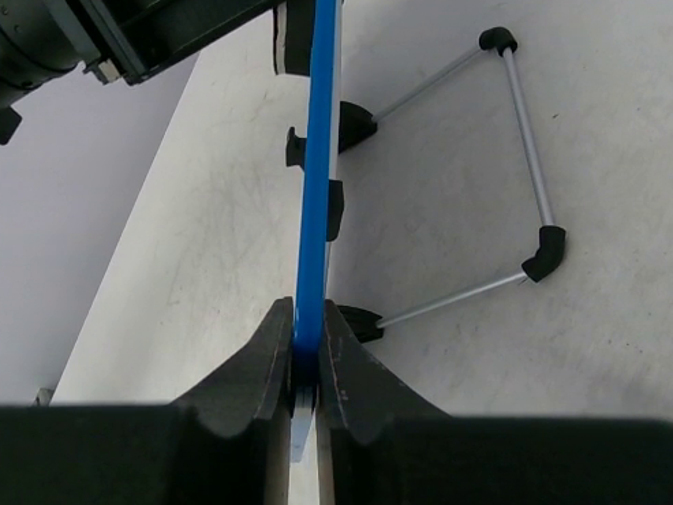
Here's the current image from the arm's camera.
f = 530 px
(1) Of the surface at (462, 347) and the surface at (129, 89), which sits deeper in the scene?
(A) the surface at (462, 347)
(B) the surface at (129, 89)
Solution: B
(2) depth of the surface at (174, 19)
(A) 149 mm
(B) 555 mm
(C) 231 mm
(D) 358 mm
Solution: C
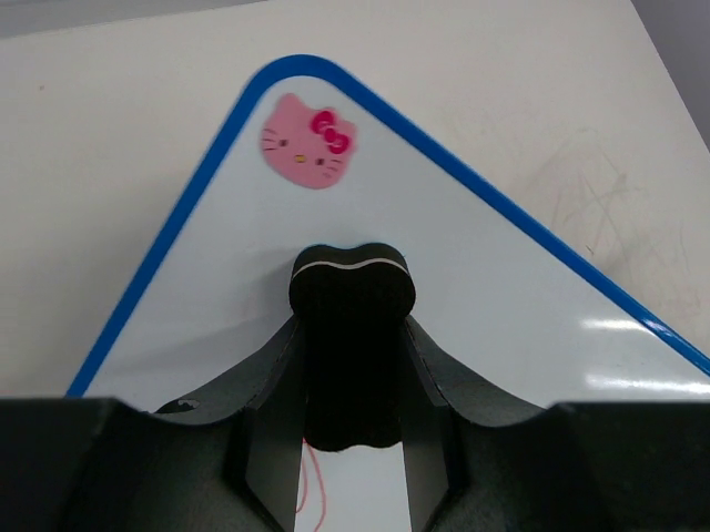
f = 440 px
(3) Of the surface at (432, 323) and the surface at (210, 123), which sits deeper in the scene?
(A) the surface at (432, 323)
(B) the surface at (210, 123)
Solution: B
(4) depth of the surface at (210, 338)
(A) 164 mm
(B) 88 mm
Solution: A
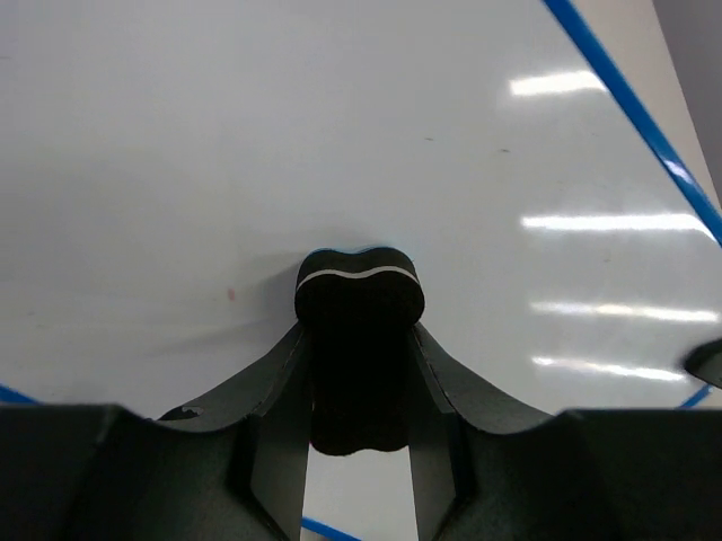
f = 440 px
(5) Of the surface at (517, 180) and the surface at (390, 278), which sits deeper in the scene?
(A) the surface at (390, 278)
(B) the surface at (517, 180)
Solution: B
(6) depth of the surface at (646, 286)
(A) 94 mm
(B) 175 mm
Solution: B
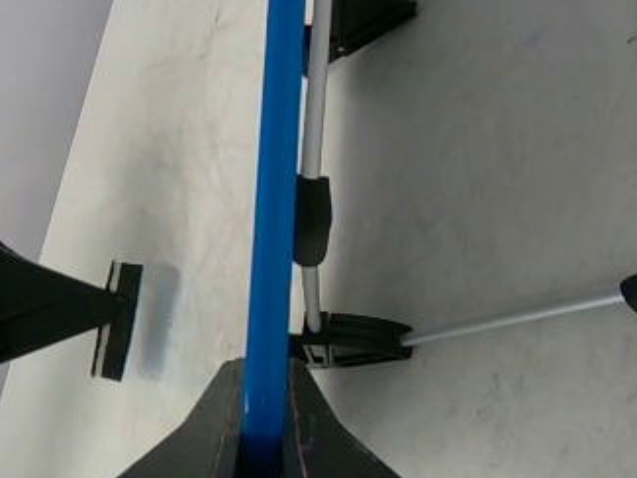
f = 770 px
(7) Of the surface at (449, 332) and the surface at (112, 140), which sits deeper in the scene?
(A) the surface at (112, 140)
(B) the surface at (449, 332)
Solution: A
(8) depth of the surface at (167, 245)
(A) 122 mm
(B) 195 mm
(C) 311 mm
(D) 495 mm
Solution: D
